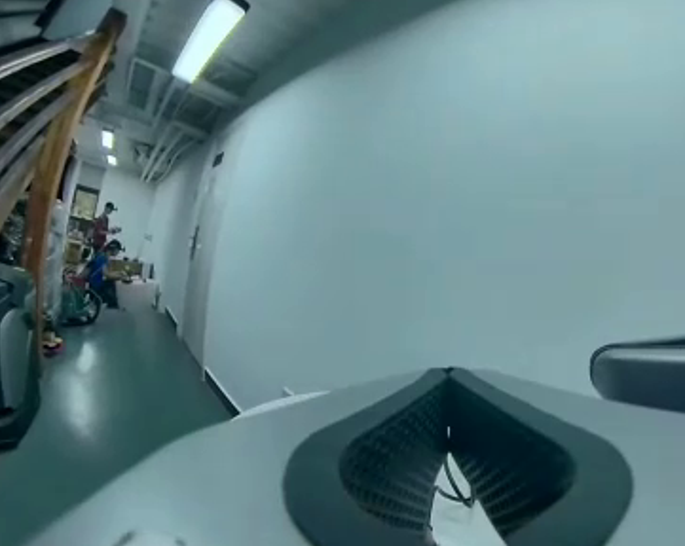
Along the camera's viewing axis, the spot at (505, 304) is 621 mm out.
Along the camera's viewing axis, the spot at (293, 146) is 1573 mm out.
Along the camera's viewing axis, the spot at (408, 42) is 979 mm out.
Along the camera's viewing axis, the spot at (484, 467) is 83 mm out.
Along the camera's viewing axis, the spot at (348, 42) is 1355 mm out.
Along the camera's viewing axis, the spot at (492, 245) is 657 mm out.
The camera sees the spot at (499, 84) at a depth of 652 mm.
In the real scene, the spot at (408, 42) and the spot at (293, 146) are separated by 845 mm, point to point.
